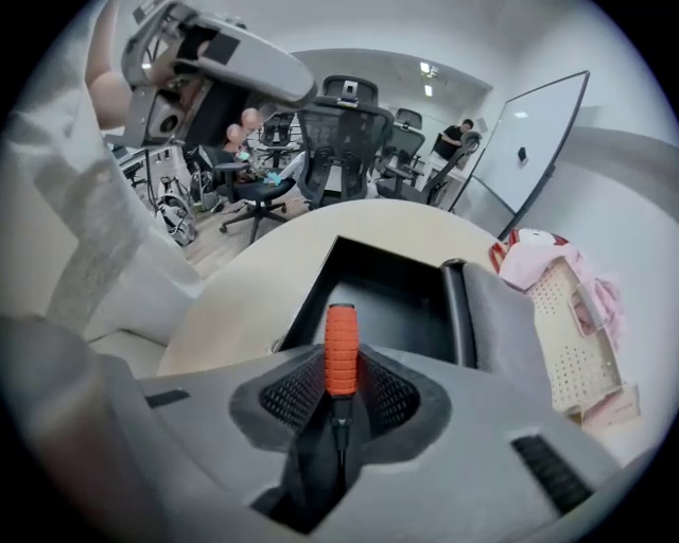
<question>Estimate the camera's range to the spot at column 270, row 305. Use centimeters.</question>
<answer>approximately 16.0 centimeters</answer>
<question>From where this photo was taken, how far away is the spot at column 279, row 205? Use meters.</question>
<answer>approximately 1.461 meters</answer>
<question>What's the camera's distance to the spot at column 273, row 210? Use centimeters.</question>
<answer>approximately 152.6 centimeters</answer>
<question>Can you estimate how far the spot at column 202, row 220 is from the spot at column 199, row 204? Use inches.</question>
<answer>approximately 8.1 inches</answer>
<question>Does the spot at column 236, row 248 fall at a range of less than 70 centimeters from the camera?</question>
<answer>no</answer>
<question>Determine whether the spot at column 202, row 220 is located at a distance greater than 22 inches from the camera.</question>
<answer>yes</answer>
